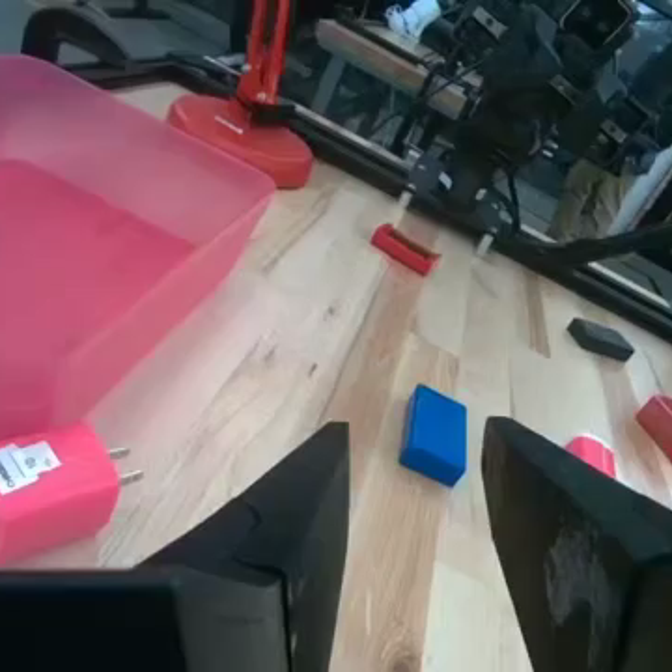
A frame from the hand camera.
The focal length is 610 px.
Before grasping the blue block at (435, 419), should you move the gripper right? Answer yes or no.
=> Yes
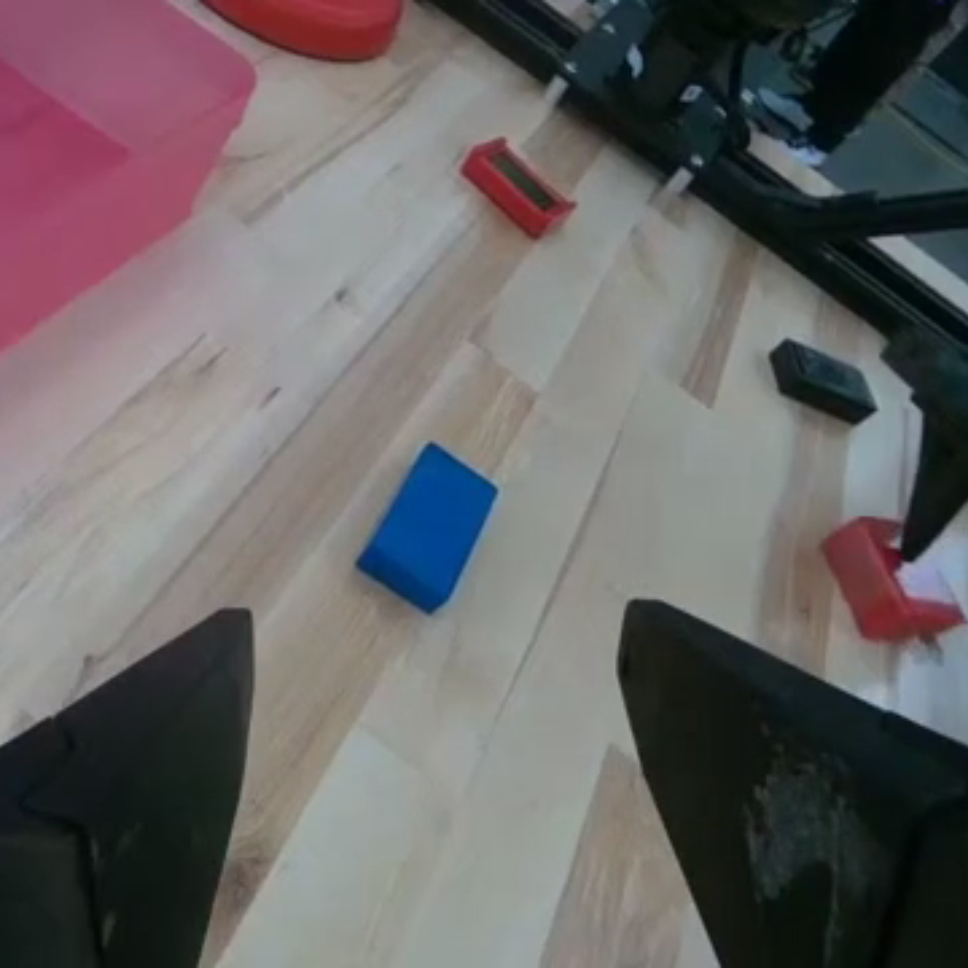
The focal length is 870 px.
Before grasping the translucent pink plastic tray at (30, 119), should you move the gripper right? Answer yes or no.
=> No
